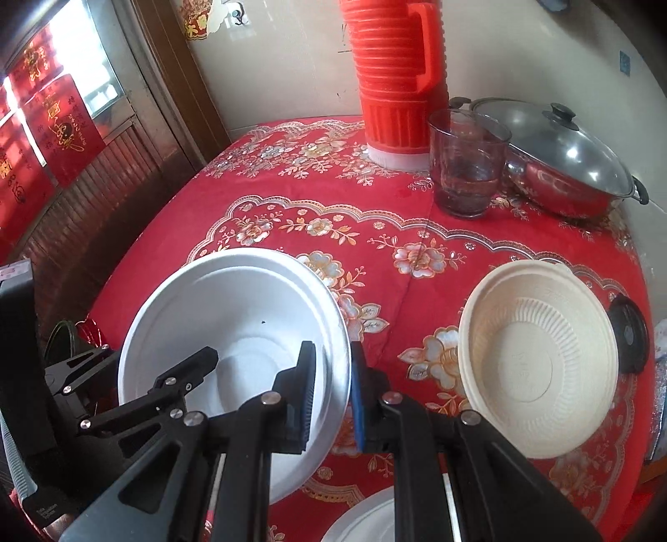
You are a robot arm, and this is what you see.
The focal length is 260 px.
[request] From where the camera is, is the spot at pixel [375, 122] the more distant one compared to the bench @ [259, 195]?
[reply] no
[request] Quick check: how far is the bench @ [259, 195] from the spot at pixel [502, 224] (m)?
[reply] 0.328
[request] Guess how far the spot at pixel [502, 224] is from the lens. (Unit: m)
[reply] 0.235
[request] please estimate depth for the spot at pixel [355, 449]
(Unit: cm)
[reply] 15.6
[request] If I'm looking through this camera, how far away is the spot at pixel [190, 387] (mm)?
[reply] 125
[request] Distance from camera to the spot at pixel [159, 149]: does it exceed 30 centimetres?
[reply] yes
